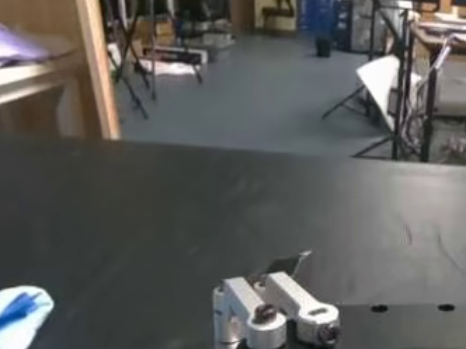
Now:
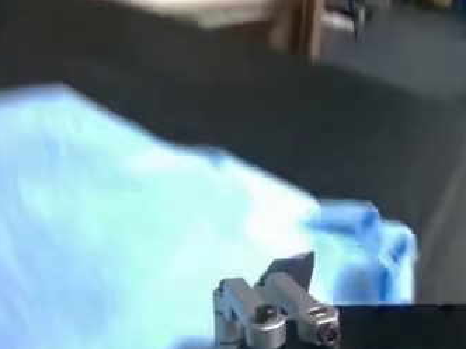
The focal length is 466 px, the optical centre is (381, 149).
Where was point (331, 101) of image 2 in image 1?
[53, 175]
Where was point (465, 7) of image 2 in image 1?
[310, 28]
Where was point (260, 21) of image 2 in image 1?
[43, 92]
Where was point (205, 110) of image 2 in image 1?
out of view
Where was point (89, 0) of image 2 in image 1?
out of view
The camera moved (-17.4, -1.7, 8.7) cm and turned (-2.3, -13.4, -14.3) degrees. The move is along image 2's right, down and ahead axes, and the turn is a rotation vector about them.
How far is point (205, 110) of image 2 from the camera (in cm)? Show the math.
Same point in image 1: out of view, so can't triangulate
Depth by eye ≈ 40.1 cm
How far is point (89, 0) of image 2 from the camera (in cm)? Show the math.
Same point in image 1: out of view, so can't triangulate
Depth by eye ≈ 62.4 cm
